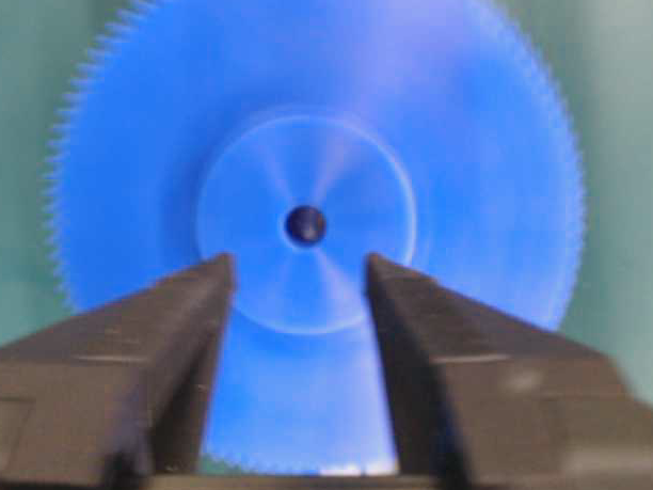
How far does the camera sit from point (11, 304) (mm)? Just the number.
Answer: 295
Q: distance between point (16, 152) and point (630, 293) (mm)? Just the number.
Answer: 262
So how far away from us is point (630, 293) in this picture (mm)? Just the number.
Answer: 263
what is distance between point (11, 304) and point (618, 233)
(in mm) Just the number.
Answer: 255
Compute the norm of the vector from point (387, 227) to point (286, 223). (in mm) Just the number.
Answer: 29
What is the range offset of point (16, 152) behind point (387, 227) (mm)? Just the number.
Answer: 100
